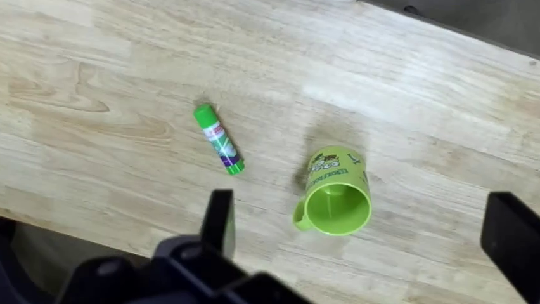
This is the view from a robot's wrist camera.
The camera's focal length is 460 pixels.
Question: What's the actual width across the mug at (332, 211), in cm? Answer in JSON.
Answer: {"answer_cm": 8.8}

